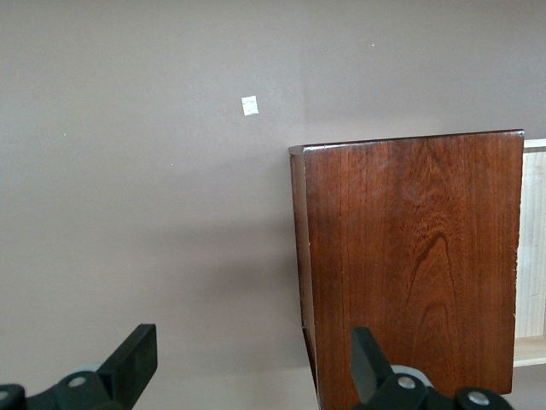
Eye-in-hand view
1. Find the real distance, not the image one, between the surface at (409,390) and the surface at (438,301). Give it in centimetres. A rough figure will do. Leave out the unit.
35
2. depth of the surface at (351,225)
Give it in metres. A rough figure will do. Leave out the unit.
0.38
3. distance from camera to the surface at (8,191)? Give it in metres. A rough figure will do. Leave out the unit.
0.56
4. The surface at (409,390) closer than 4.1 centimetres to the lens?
No.
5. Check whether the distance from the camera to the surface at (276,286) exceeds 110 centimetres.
No.
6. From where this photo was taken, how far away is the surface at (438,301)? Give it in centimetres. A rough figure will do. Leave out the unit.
40
